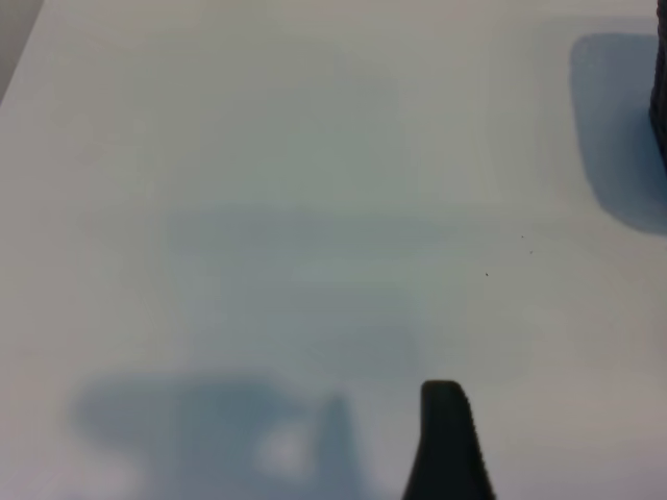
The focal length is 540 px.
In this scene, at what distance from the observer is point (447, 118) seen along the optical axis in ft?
1.299

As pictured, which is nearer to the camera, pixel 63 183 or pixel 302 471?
pixel 302 471

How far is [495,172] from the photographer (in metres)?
0.371

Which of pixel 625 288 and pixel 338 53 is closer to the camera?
pixel 625 288

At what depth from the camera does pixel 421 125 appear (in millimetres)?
392

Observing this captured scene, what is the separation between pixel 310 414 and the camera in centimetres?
28.5

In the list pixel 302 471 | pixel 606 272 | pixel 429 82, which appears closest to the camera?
pixel 302 471

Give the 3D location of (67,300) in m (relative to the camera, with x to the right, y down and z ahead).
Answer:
(-0.159, 0.037, 0.315)

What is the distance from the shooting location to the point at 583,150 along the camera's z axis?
382 millimetres

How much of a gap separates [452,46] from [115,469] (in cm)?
37.6

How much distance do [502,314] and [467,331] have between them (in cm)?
2.5

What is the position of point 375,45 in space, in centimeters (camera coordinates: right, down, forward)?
(2.9, -15.4, 43.4)

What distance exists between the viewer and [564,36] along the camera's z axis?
445 mm

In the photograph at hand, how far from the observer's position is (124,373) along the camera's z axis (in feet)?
0.967

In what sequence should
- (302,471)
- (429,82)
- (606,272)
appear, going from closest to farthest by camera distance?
(302,471) < (606,272) < (429,82)

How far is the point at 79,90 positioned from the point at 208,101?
0.096 m

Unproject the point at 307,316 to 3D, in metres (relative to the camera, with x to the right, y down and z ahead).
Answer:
(-0.019, 0.047, 0.314)

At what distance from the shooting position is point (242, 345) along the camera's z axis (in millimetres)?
304

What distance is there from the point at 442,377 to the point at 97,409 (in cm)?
18.5

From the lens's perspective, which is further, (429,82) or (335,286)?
(429,82)

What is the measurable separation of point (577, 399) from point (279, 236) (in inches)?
7.64

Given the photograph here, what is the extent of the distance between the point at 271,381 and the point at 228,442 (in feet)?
0.121

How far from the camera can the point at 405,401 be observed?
11.47 inches
